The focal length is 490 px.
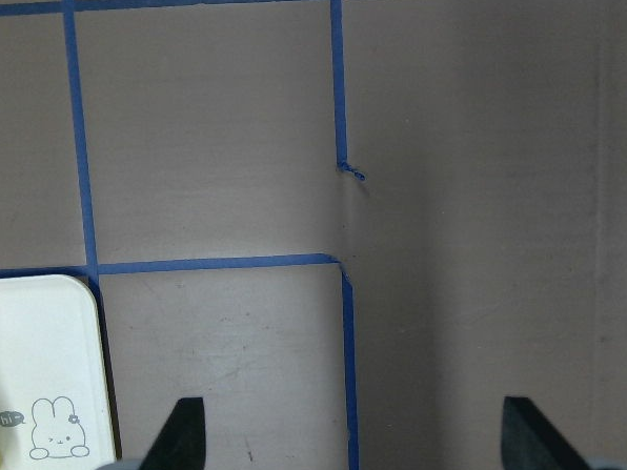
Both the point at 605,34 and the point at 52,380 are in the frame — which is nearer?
the point at 605,34

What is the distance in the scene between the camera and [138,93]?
444 mm

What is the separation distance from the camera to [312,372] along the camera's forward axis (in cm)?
47.3

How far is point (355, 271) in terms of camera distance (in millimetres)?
461

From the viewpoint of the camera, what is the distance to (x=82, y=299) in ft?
1.521

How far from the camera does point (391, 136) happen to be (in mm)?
445

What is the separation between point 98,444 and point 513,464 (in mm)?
459

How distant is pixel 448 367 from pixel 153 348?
0.938 ft

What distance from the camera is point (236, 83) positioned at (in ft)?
1.449

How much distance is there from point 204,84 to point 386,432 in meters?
0.375

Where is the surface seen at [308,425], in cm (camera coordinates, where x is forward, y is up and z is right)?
(47.9, -18.7, -0.5)

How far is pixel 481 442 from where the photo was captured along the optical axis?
0.480 meters

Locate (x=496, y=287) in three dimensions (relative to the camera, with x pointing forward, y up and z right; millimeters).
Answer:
(461, -50, 174)

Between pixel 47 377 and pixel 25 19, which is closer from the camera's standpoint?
pixel 25 19

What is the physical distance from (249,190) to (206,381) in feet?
0.622

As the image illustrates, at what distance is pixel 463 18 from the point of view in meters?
0.432

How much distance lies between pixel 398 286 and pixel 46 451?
382mm

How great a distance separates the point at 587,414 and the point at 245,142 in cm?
42.5

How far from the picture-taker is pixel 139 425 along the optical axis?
1.580 feet

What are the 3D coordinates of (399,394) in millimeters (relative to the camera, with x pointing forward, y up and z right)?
(475, -156, 84)

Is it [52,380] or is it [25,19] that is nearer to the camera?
[25,19]
